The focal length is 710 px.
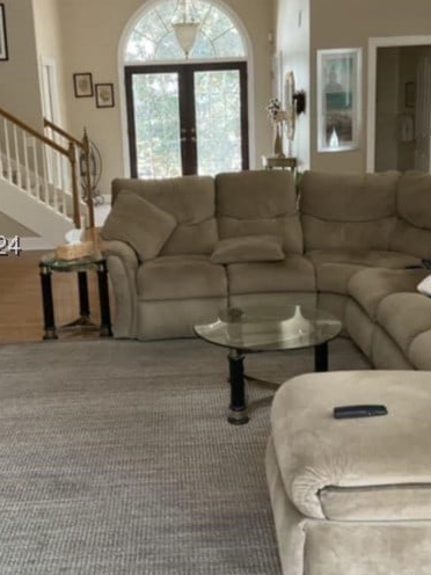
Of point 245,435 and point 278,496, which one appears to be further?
point 245,435

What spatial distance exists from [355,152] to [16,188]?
358 centimetres

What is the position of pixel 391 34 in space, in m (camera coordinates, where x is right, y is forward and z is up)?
(1.79, 7.15, 2.59)

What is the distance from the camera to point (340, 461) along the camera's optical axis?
2034 mm

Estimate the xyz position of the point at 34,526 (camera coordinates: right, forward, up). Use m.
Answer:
(-0.65, 2.56, -0.86)

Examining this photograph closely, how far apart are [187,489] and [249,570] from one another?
1.70 feet

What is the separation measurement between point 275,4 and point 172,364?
23.8 feet

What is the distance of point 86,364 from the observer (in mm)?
4042

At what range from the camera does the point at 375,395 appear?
236 cm

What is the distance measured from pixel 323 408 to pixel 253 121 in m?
8.57

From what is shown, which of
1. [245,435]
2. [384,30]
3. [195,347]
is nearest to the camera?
[245,435]

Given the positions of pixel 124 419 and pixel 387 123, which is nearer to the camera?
pixel 124 419

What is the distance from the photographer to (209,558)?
237cm

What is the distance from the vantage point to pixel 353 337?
4.09 meters

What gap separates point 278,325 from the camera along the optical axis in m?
3.44

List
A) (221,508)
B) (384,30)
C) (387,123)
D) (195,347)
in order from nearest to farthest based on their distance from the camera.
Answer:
1. (221,508)
2. (195,347)
3. (384,30)
4. (387,123)

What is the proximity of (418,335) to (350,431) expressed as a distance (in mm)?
1191

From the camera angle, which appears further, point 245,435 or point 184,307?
point 184,307

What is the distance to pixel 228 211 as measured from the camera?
4903 mm

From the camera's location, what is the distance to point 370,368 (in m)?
3.88

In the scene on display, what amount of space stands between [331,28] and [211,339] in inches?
194

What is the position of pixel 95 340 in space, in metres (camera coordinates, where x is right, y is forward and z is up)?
(-0.76, 4.43, -0.33)

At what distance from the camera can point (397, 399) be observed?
2322mm
